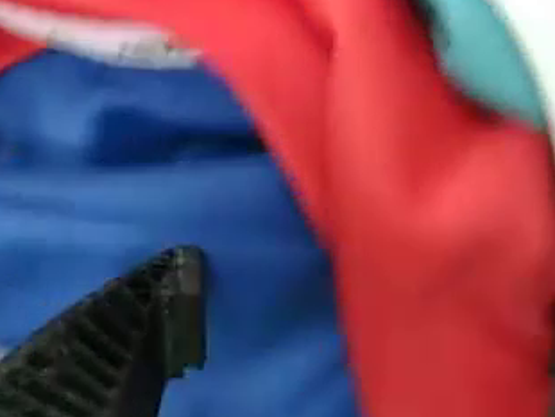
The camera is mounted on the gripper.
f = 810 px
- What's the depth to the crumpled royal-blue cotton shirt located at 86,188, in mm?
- Approx. 136 mm
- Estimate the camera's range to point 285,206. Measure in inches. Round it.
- Approx. 6 in
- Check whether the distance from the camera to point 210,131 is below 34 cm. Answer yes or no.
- Yes
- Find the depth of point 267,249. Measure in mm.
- Approx. 142 mm
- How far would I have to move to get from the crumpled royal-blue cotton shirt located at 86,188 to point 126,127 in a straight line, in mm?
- Approx. 14 mm
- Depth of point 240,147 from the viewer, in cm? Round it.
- Approx. 15 cm
